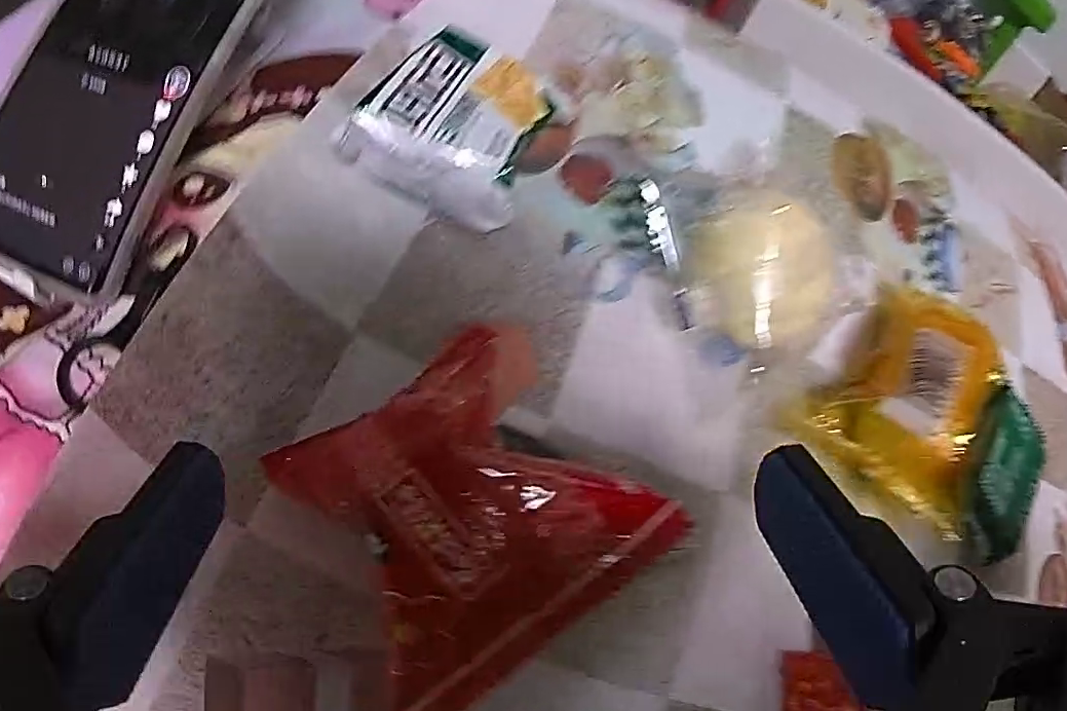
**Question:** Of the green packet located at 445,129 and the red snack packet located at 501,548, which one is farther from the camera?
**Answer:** The green packet

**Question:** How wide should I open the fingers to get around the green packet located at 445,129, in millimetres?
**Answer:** 51 millimetres

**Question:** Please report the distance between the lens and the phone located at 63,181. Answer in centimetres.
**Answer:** 16.4 centimetres

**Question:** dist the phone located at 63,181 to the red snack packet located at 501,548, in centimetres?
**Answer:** 16.5 centimetres

